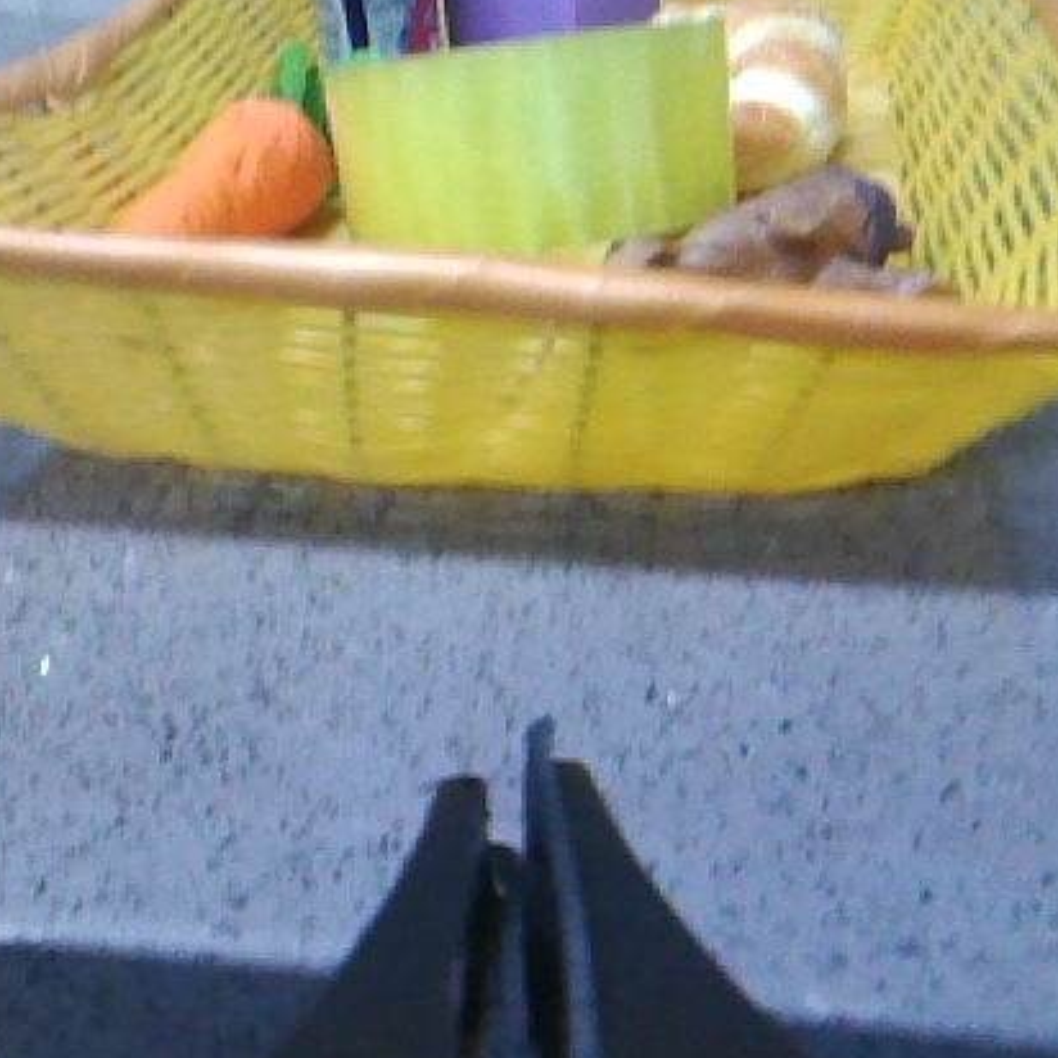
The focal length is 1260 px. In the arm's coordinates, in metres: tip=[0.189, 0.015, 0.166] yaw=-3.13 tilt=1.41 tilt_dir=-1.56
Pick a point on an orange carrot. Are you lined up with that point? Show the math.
Orange carrot: at (258, 173)
Where the gripper would land if lowered vertically: below the picture
Gap right in the picture ≈ -0.072 m
Gap up in the picture ≈ 0.285 m
Picture right, in the arm's axes = (cos(yaw), sin(yaw)) = (cos(-3.13), sin(-3.13)) = (-1.000, -0.012)
Picture up, in the arm's axes = (-sin(yaw), cos(yaw)) = (0.012, -1.000)
Move = gap right * picture right + gap up * picture up = -0.072 * (-1.000, -0.012) + 0.285 * (0.012, -1.000) = (0.075, -0.284) m
Goal = tip + move = (0.189, 0.015) + (0.075, -0.284) = (0.264, -0.269) m
Length of the move = sqrt(0.075^2 + (-0.284)^2) = 0.294 m
Lined up (within 0.02 m)? 0.294 >= 0.02, so no
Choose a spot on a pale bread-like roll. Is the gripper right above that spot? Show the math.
Pale bread-like roll: at (789, 75)
Where the gripper would land if lowered vertically: below the picture
Gap right in the picture ≈ 0.091 m
Gap up in the picture ≈ 0.334 m
Picture right, in the arm's axes = (cos(yaw), sin(yaw)) = (cos(-3.13), sin(-3.13)) = (-1.000, -0.012)
Picture up, in the arm's axes = (-sin(yaw), cos(yaw)) = (0.012, -1.000)
Move = gap right * picture right + gap up * picture up = 0.091 * (-1.000, -0.012) + 0.334 * (0.012, -1.000) = (-0.087, -0.335) m
Goal = tip + move = (0.189, 0.015) + (-0.087, -0.335) = (0.102, -0.320) m
Length of the move = sqrt((-0.087)^2 + (-0.335)^2) = 0.346 m
Lined up (within 0.02 m)? 0.346 >= 0.02, so no
